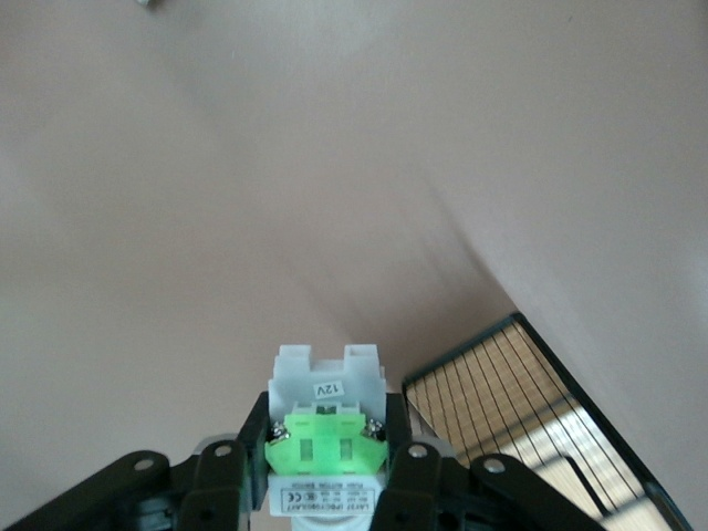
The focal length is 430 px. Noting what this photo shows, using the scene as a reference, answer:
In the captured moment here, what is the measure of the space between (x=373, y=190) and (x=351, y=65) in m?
0.119

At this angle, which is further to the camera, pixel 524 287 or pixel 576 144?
pixel 524 287

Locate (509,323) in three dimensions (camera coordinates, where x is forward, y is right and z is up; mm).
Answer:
(474, 168, -59)

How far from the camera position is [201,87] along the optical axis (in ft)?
1.358

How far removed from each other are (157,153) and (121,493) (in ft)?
1.334

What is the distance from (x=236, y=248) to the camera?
0.462 m

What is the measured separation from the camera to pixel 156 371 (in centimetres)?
51.3

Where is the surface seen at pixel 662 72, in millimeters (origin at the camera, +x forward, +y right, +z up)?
(395, 283, 184)

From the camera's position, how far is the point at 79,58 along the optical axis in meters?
0.410

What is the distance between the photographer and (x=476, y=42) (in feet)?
1.289

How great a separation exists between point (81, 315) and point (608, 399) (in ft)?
2.053

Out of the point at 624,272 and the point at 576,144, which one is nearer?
the point at 576,144

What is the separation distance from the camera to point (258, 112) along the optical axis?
419 millimetres

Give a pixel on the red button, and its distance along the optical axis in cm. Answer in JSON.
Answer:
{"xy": [329, 425], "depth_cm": 13.4}

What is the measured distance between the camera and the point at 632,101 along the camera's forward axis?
40.4 centimetres

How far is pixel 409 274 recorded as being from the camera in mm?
464

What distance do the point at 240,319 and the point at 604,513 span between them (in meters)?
0.377
